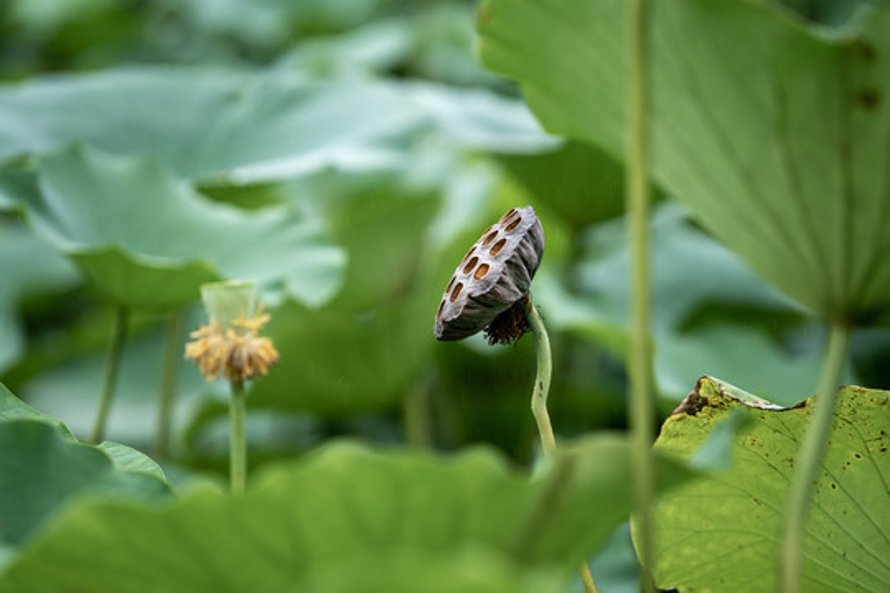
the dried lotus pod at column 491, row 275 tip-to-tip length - 0.1 m.
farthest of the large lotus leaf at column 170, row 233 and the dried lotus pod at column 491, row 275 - The large lotus leaf.
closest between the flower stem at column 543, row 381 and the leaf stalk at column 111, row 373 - The flower stem.
